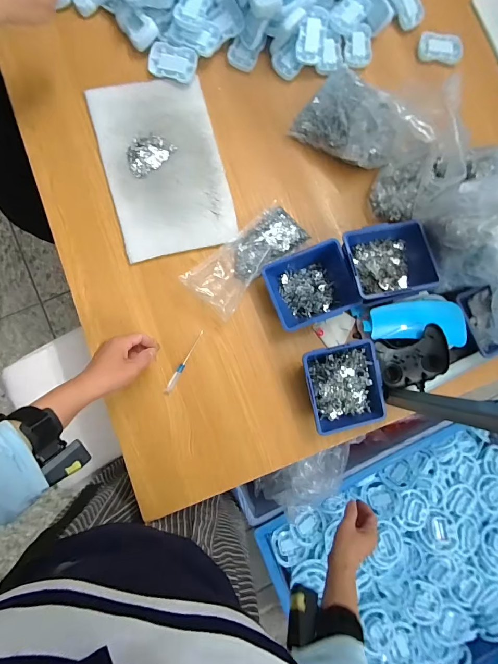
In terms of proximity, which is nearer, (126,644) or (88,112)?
(126,644)

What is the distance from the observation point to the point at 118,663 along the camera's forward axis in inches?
7.38

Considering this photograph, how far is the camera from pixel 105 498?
1.919ft

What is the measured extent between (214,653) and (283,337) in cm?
42.7

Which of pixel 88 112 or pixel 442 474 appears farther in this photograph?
pixel 442 474

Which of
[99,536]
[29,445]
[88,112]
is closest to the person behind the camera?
[29,445]

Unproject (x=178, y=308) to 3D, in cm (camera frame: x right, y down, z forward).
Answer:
(-12.3, -4.2, 57.2)

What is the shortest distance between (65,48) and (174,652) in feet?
2.898

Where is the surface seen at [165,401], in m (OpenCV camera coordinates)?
(-0.141, 0.116, 0.548)

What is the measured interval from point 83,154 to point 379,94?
534mm

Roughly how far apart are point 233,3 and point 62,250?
54.4 centimetres

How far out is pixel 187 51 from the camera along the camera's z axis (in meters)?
0.596

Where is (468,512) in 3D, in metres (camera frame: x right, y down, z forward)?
(0.597, 0.490, 0.885)

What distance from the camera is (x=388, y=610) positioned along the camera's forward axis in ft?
2.750

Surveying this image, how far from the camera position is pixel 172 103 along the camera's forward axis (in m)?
0.597

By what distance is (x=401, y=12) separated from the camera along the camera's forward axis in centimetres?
65.4

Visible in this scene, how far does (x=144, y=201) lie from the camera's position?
22.92 inches

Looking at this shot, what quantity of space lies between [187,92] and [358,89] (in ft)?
1.018

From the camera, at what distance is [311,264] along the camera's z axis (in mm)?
594

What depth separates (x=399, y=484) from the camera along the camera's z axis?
89.0 cm

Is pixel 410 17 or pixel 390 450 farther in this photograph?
pixel 390 450

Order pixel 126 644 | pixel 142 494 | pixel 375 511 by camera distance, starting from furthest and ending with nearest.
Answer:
pixel 375 511, pixel 142 494, pixel 126 644

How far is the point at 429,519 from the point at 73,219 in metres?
1.092
